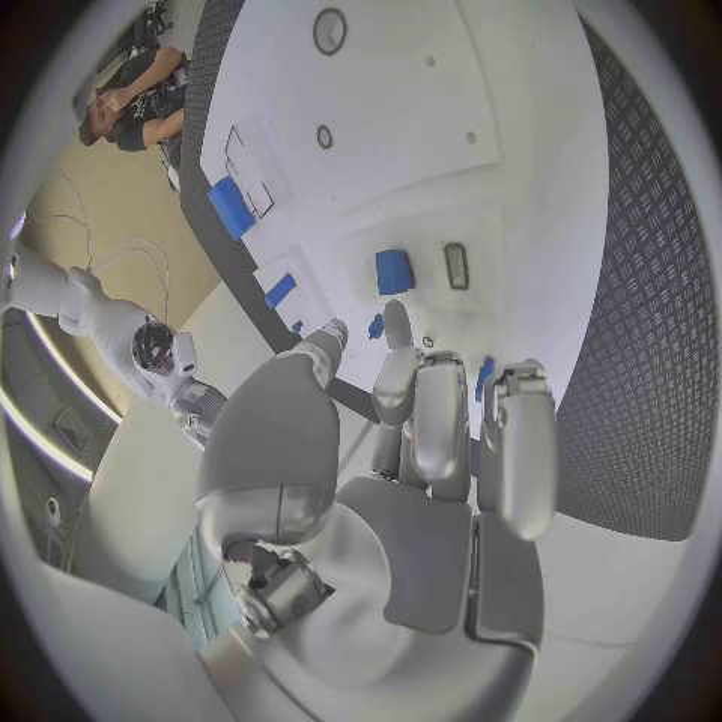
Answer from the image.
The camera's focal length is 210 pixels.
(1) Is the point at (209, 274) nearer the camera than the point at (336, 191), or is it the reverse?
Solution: point at (336, 191)
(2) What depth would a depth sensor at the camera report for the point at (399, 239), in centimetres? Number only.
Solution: 11.8
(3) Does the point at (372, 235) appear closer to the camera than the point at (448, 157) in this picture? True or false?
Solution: False
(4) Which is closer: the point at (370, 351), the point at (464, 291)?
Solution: point at (464, 291)
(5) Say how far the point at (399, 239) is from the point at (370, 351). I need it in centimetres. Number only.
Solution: 14.6
